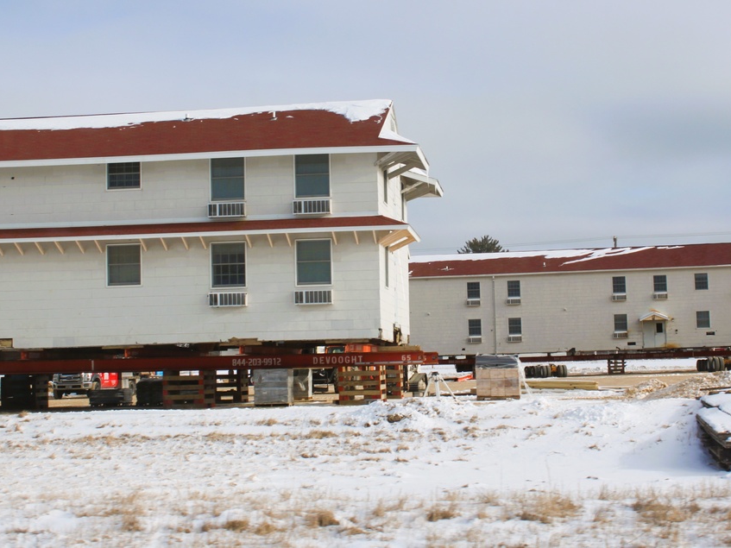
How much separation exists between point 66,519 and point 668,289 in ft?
149

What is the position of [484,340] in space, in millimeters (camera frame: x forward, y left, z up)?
(53416, -6730, -3755)

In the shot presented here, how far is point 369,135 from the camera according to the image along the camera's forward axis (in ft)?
80.4

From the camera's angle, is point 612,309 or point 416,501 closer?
point 416,501

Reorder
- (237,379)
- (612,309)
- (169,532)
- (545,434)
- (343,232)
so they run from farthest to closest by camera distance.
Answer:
(612,309), (237,379), (343,232), (545,434), (169,532)

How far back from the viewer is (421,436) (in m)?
17.6

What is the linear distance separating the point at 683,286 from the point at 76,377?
32.0 m

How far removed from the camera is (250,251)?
24.5 m

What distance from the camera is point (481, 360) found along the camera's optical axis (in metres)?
27.6

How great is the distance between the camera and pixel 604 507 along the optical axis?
35.8 ft

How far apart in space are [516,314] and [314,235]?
3060 centimetres

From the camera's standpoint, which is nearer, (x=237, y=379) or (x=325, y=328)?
(x=325, y=328)

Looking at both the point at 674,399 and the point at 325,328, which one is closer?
the point at 674,399

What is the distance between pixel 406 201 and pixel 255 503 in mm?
19615

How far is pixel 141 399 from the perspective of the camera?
2754 centimetres

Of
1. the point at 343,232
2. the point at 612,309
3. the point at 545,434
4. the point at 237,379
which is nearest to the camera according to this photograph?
the point at 545,434

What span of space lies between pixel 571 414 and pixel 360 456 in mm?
4429

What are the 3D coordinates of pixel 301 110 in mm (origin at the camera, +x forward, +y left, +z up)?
(27193, 1840, 4724)

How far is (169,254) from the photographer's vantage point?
80.9 ft

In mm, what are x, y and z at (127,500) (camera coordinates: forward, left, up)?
(11787, 2977, -2826)

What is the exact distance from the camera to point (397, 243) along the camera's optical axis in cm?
2672

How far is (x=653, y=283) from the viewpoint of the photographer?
170 feet

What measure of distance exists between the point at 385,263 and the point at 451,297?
93.0 feet
